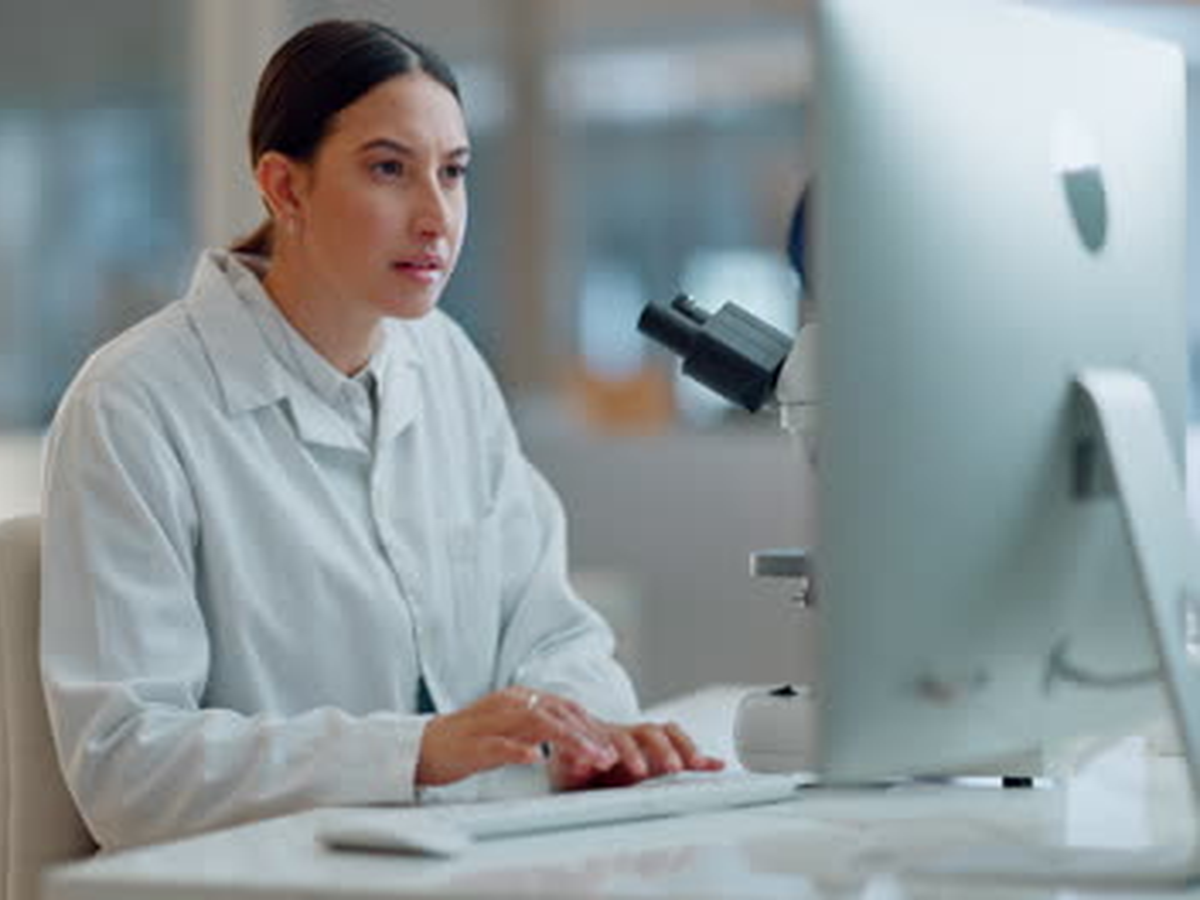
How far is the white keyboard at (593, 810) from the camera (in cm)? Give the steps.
Edge pixels: (325, 847), (806, 786)
Physical span ~ 29.4 cm
Span in the image = sqrt((806 - 325)**2 + (847 - 786)**2) = 485 px
Focal length ~ 4130 px
Distance from the camera = focal length * physical span / span in the image = 4130 * 29.4 / 485 = 250.4 cm
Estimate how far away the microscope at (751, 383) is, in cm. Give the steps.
Edge pixels: (685, 295), (796, 772)
Physical span ~ 32.5 cm
Span in the image = sqrt((796 - 685)**2 + (772 - 295)**2) = 490 px
Distance from the camera = focal length * physical span / span in the image = 4130 * 32.5 / 490 = 273.9 cm
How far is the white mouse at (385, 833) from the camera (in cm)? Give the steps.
Edge pixels: (320, 830), (472, 841)
Physical span ~ 8.9 cm
Span in the image = sqrt((472 - 320)**2 + (841 - 830)**2) = 152 px
Distance from the camera = focal length * physical span / span in the image = 4130 * 8.9 / 152 = 241.8 cm
